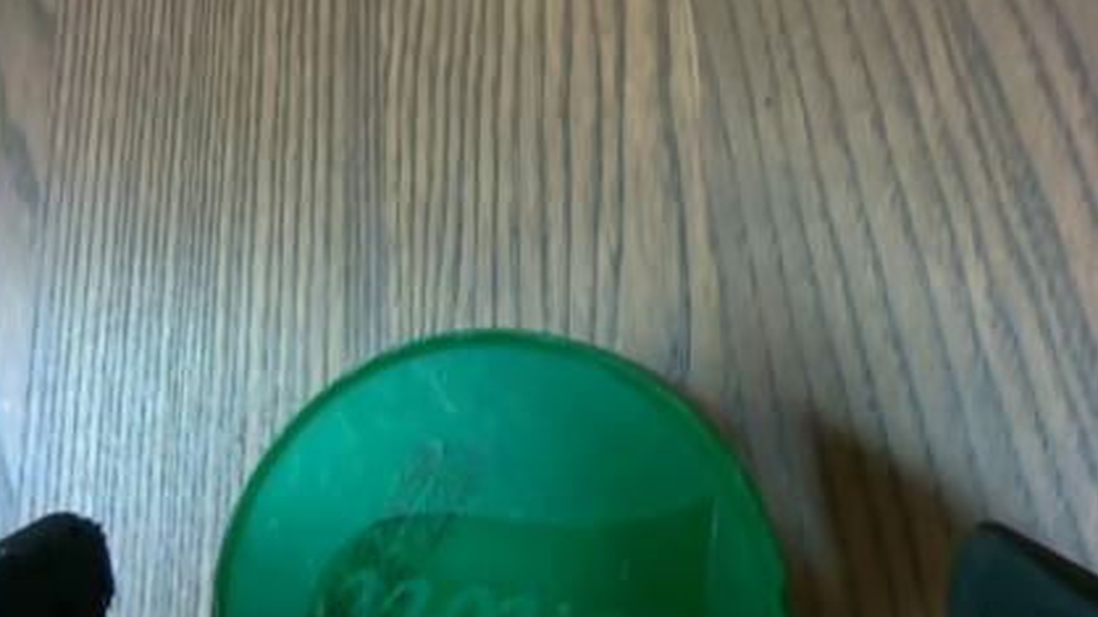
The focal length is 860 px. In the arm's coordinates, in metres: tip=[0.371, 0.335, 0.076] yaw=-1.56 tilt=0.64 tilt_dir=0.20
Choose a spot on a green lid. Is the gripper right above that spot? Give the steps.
Green lid: at (503, 555)
Spot straight below the gripper: (542, 563)
Error right in the image ≈ -0.003 m
Error up in the image ≈ 0.002 m
Image right, in the arm's axes = (cos(yaw), sin(yaw)) = (cos(-1.56), sin(-1.56)) = (0.011, -1.000)
Image up, in the arm's axes = (-sin(yaw), cos(yaw)) = (1.000, 0.011)
Move = error right · image right + error up · image up = -0.003 · (0.011, -1.000) + 0.002 · (1.000, 0.011) = (0.002, 0.003) m
Goal = tip + move = (0.371, 0.335) + (0.002, 0.003) = (0.373, 0.338) m
Distance to move = √(0.002² + 0.003²) = 0.004 m
Lined up (within 0.02 m)? 0.004 < 0.02, so yes
